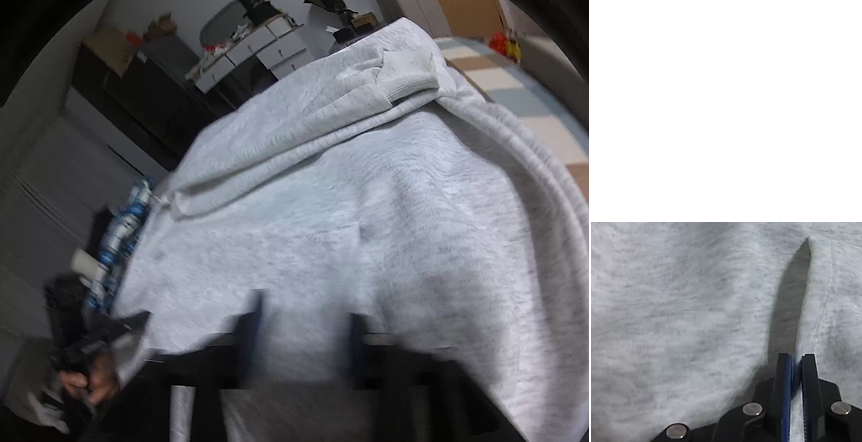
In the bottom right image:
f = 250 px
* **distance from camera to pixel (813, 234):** 171 millimetres
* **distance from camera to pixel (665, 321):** 139 millimetres
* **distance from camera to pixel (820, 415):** 77 millimetres
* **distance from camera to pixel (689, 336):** 135 millimetres
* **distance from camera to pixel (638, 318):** 140 millimetres
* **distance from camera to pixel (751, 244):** 160 millimetres
